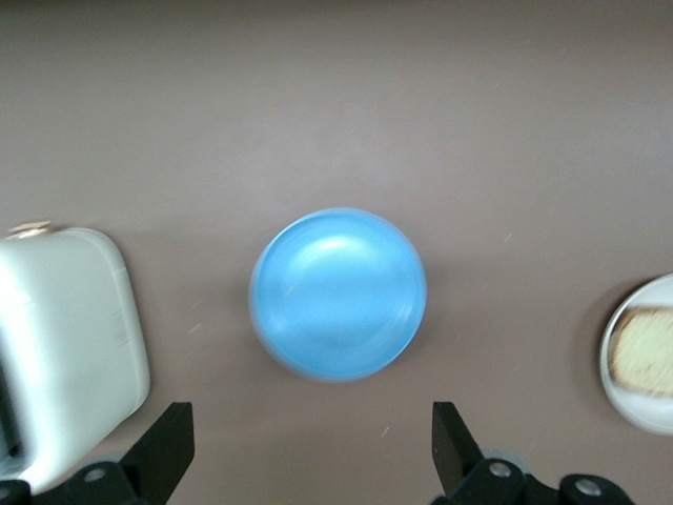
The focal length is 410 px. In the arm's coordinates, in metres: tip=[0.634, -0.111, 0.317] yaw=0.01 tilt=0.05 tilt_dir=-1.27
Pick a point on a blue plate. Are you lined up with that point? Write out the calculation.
Blue plate: at (339, 294)
Where the gripper would land: (327, 273)
Gap right in the image ≈ 0.013 m
Gap up in the image ≈ -0.025 m
Image right, in the arm's axes = (cos(yaw), sin(yaw)) = (cos(0.01), sin(0.01)) = (1.000, 0.010)
Image up, in the arm's axes = (-sin(yaw), cos(yaw)) = (-0.010, 1.000)
Move = gap right × image right + gap up × image up = 0.013 × (1.000, 0.010) + (-0.025) × (-0.010, 1.000) = (0.013, -0.025) m
Goal = tip + move = (0.634, -0.111) + (0.013, -0.025) = (0.647, -0.136) m
Distance to move = √(0.013² + (-0.025)²) = 0.028 m
Lined up (within 0.02 m)? 0.028 ≥ 0.02, so no
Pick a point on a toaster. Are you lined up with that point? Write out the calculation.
Toaster: at (65, 351)
Where the gripper would land: (327, 273)
Gap right in the image ≈ -0.232 m
Gap up in the image ≈ -0.043 m
Image right, in the arm's axes = (cos(yaw), sin(yaw)) = (cos(0.01), sin(0.01)) = (1.000, 0.010)
Image up, in the arm's axes = (-sin(yaw), cos(yaw)) = (-0.010, 1.000)
Move = gap right × image right + gap up × image up = -0.232 × (1.000, 0.010) + (-0.043) × (-0.010, 1.000) = (-0.232, -0.045) m
Goal = tip + move = (0.634, -0.111) + (-0.232, -0.045) = (0.402, -0.156) m
Distance to move = √((-0.232)² + (-0.045)²) = 0.236 m
Lined up (within 0.02 m)? 0.236 ≥ 0.02, so no
